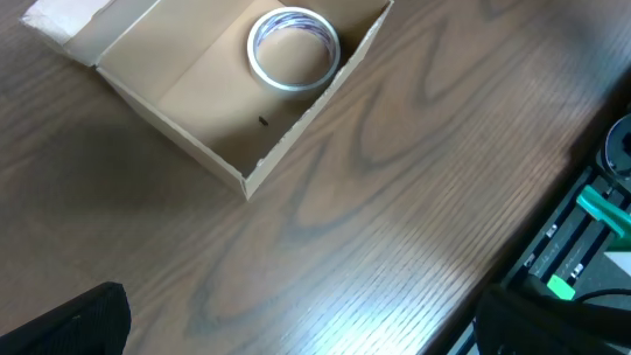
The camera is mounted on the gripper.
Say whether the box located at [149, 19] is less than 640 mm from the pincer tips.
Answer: Yes
